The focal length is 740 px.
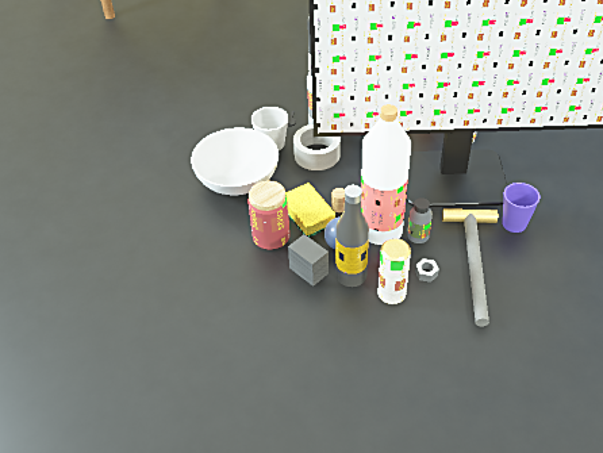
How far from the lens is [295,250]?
55.24 inches

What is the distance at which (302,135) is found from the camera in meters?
1.666

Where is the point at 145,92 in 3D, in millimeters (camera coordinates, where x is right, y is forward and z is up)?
(-394, 1864, 338)

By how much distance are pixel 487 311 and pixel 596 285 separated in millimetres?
234

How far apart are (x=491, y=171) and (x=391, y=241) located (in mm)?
415

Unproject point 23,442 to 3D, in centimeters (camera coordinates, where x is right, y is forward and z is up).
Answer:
(-46.0, 122.9, -35.8)

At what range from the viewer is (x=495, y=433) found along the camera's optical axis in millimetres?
1208

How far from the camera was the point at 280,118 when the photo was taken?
5.549ft

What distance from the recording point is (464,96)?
1.442 metres

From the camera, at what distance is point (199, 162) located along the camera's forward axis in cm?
162.0

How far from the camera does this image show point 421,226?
1454 millimetres

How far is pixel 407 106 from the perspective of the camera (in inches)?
57.45

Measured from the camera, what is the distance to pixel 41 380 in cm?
130.8

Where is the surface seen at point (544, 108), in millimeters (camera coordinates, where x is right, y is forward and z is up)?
(484, 1466, 235)
